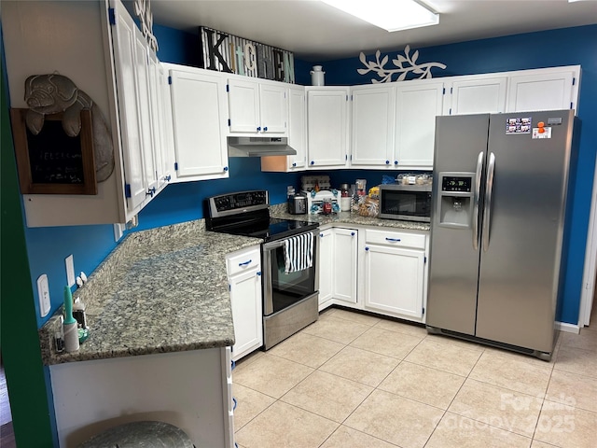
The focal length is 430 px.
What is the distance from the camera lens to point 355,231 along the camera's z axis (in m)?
4.04

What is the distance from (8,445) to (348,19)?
3.50m

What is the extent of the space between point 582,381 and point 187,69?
3487 millimetres

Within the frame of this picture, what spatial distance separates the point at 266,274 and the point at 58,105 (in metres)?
2.15

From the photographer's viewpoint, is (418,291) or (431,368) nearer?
(431,368)

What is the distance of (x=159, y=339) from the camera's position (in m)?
1.69

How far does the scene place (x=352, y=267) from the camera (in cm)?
414

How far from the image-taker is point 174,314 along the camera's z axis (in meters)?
1.95

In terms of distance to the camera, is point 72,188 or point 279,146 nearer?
point 72,188

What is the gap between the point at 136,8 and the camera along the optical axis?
6.66ft

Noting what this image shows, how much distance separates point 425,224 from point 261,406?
206cm

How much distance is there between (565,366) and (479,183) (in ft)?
4.93

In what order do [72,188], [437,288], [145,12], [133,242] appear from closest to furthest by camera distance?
[72,188]
[145,12]
[133,242]
[437,288]

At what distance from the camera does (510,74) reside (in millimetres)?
3453

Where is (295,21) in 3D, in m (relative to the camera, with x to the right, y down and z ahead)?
(-0.02, -1.47, 3.13)

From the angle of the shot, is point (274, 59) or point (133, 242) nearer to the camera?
point (133, 242)

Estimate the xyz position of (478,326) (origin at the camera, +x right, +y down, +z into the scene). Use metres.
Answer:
(1.47, 0.83, 3.50)

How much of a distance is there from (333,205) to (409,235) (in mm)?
921

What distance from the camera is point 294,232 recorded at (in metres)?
3.56

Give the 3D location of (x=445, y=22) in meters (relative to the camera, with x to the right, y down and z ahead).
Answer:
(1.11, -1.52, 3.27)

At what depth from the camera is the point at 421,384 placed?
9.81ft

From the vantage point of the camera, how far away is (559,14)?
3.11 meters

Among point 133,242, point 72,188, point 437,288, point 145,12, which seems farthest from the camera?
point 437,288
